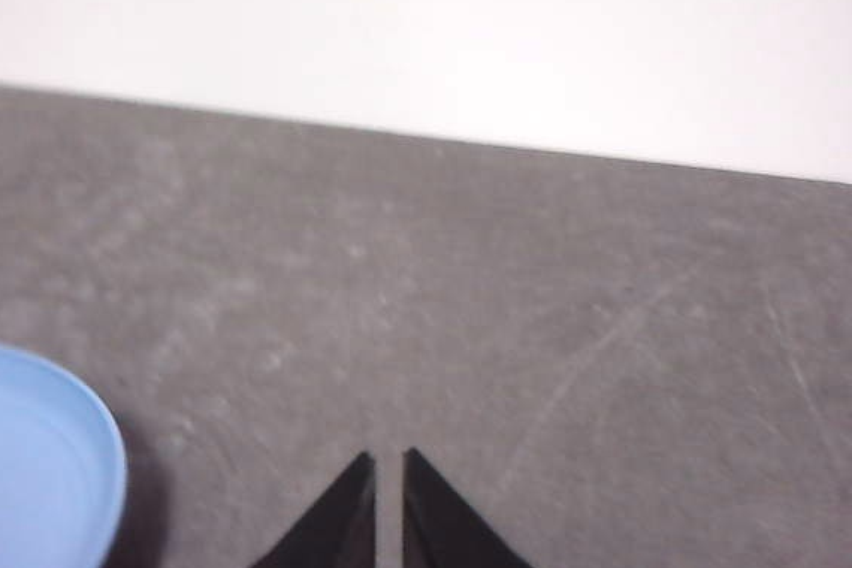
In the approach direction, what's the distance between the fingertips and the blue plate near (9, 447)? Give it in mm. 135 mm
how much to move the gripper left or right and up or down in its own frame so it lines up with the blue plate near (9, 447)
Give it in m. 0.155 m to the left and 0.080 m down
